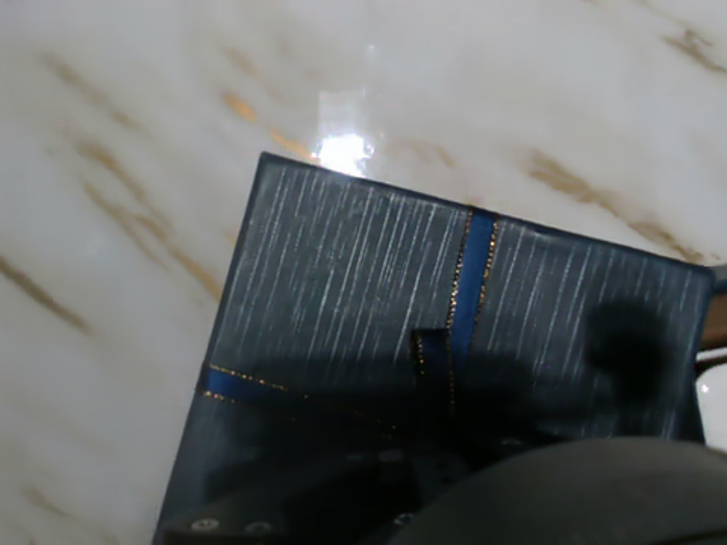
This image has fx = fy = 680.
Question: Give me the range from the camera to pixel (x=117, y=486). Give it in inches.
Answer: 13.3 inches

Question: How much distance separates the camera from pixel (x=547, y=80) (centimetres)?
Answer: 35.8 centimetres

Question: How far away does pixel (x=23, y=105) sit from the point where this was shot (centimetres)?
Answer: 33.7 centimetres

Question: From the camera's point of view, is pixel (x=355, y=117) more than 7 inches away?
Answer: yes

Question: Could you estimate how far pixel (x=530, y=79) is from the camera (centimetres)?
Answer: 35.7 centimetres

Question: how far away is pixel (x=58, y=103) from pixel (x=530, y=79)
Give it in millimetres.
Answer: 240 millimetres

